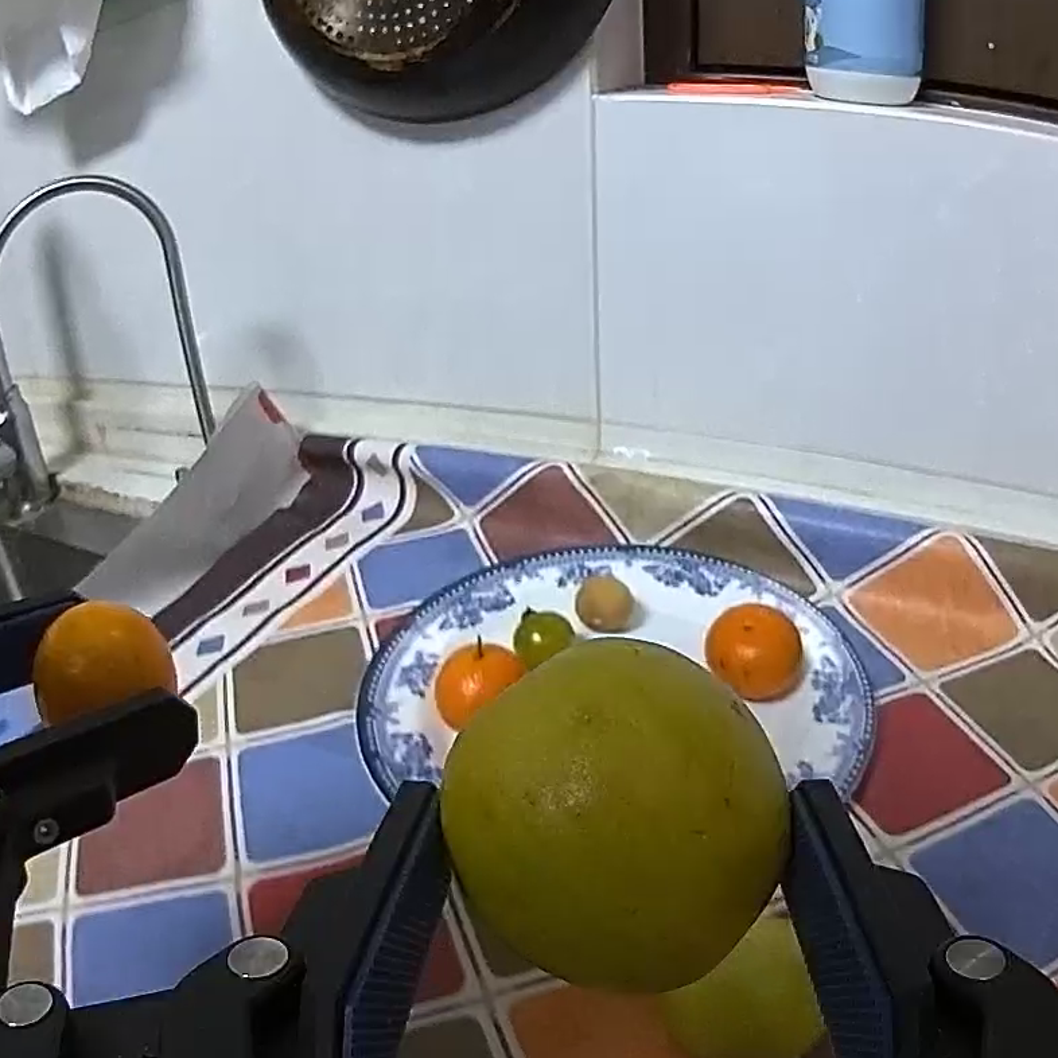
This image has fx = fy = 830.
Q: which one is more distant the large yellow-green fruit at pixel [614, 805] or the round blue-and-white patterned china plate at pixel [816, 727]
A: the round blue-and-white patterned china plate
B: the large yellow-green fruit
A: A
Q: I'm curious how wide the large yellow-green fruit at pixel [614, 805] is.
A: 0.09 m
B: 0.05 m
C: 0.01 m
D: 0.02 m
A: B
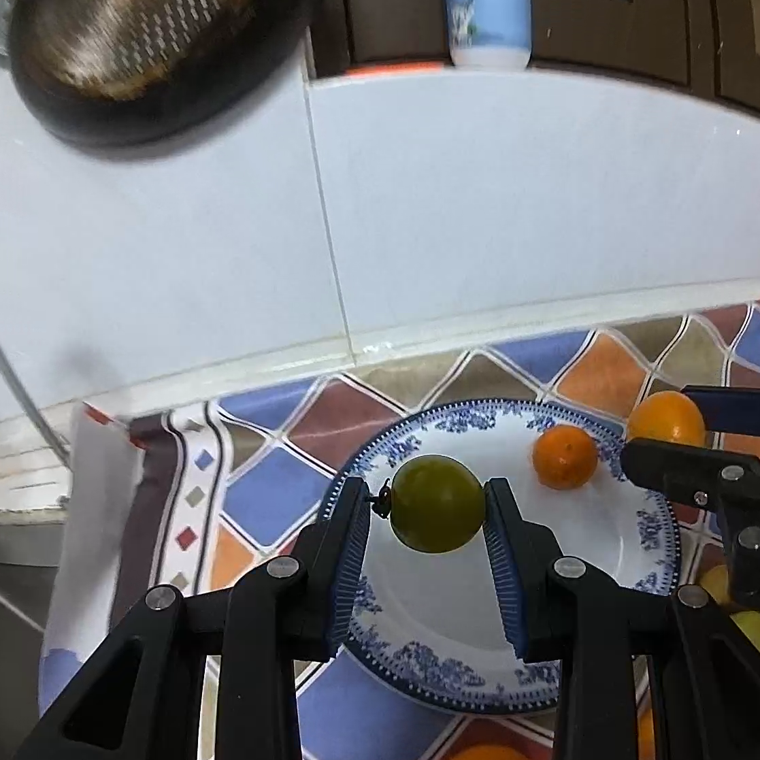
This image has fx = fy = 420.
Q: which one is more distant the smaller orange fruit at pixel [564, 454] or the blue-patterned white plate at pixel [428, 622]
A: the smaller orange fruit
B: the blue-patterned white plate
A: A
